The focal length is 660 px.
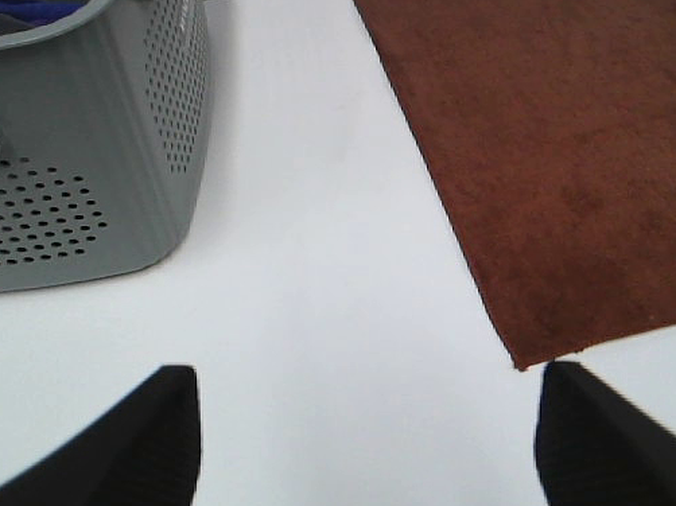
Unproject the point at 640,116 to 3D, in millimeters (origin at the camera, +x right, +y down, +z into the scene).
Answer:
(245, -111, 529)

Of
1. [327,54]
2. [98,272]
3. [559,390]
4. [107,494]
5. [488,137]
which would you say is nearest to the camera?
[107,494]

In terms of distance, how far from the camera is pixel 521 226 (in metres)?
0.46

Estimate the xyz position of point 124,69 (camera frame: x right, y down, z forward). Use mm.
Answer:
(-111, -96, 350)

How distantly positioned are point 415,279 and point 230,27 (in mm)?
345

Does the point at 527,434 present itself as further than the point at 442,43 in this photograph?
No

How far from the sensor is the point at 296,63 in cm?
60.0

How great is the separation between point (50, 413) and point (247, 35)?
388mm

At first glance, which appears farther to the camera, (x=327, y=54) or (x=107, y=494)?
(x=327, y=54)

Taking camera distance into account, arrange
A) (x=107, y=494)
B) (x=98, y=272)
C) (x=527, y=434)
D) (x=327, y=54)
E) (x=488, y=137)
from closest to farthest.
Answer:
(x=107, y=494) < (x=527, y=434) < (x=98, y=272) < (x=488, y=137) < (x=327, y=54)

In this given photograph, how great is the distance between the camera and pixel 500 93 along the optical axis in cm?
55.7

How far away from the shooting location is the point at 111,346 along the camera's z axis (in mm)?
422

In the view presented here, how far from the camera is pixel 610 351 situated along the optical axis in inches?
15.66

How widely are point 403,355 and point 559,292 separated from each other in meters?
0.11

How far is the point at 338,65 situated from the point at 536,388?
34.4 centimetres

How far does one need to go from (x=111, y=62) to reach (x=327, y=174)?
0.20 m

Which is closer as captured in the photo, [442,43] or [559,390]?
[559,390]

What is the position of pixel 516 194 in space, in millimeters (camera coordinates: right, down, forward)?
(131, -43, 482)

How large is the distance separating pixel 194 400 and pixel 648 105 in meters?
0.52

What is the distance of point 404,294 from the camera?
17.06 inches

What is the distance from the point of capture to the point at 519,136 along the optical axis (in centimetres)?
52.2

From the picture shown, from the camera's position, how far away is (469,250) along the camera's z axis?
0.45 meters

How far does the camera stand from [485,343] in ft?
1.33
